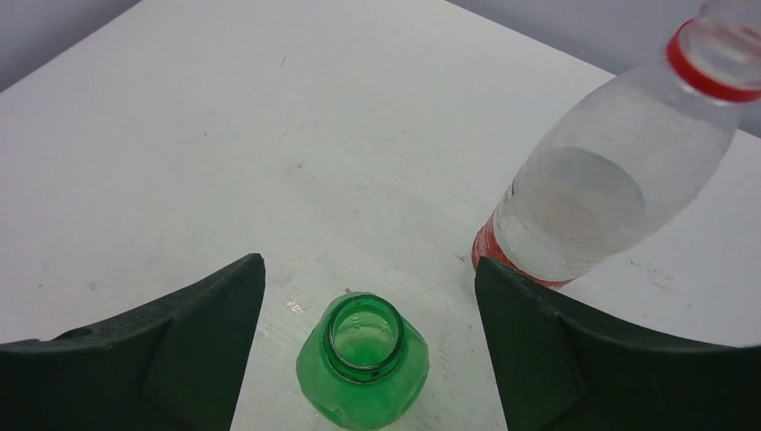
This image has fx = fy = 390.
In an upside-down mirrored copy of this picture, flipped only top to bottom, which half holds the upright red-labelled bottle at <574, 202>: left or right?
A: right
B: left
A
If the capless green bottle at <363, 364> were nudged slightly to the left in the image, would the gap between it and the upright red-labelled bottle at <574, 202> in the photo shrink?
A: yes
B: no
B
